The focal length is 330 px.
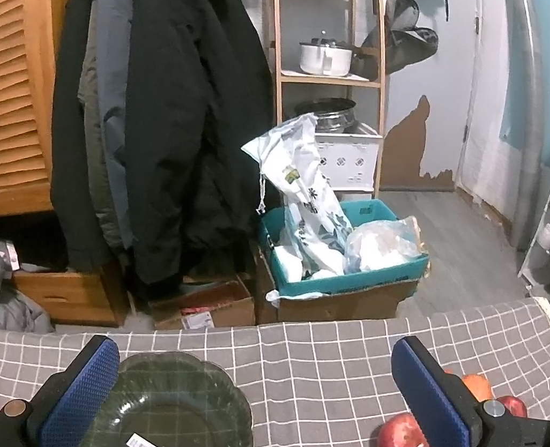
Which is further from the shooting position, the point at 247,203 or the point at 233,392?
the point at 247,203

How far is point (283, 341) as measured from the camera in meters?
0.462

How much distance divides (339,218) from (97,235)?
569 mm

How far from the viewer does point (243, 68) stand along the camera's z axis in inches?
28.11

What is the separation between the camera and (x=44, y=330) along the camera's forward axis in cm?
78.7

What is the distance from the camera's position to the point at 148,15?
496mm

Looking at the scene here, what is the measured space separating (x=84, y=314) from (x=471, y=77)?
2.212 m

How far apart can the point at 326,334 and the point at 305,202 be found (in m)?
0.279

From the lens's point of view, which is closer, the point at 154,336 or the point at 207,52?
the point at 154,336

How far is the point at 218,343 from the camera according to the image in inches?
17.98

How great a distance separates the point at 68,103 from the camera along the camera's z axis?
53.8 centimetres

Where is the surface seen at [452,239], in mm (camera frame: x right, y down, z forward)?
(873, 66, 1447)

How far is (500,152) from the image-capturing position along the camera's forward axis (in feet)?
5.066

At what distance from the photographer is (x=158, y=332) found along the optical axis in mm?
468

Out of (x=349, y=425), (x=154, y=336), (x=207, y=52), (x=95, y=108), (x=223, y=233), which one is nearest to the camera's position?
(x=349, y=425)

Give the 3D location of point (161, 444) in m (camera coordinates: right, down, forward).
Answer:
(-0.140, 0.278, 0.328)

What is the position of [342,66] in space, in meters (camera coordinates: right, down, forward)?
(0.191, -0.433, 0.823)

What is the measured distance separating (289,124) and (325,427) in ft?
1.834

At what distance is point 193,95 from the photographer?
57.9 centimetres

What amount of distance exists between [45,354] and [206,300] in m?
0.501

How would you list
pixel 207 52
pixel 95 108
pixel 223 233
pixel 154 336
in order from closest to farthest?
pixel 154 336
pixel 95 108
pixel 207 52
pixel 223 233

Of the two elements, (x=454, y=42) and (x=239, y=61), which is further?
(x=454, y=42)

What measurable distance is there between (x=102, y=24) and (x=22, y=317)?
813 millimetres
